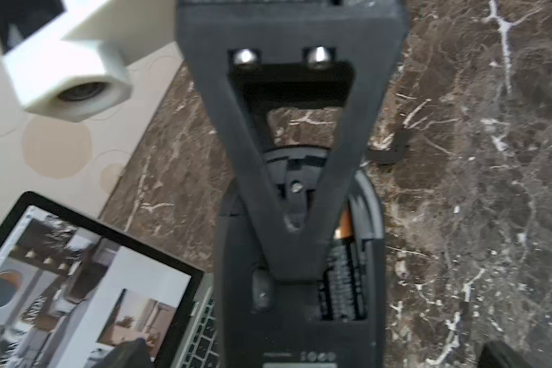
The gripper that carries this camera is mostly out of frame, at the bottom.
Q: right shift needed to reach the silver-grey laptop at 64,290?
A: no
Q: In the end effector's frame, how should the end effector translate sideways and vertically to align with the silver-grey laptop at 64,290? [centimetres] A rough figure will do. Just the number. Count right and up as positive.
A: [-23, -17]
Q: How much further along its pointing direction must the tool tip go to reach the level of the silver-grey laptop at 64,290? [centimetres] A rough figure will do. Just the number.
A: 18
